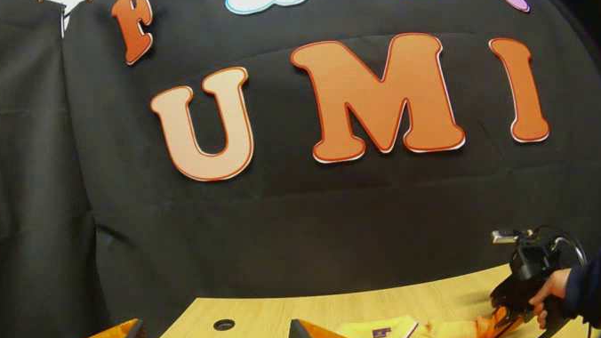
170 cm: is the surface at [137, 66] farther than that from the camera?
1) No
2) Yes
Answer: 1
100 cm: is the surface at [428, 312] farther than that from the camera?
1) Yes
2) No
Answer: 2
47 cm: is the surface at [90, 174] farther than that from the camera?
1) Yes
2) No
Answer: 1
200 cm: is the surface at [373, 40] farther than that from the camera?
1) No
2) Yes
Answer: 1
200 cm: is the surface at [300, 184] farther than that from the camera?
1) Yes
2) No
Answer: 2
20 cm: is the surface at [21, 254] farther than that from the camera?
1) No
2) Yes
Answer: 2
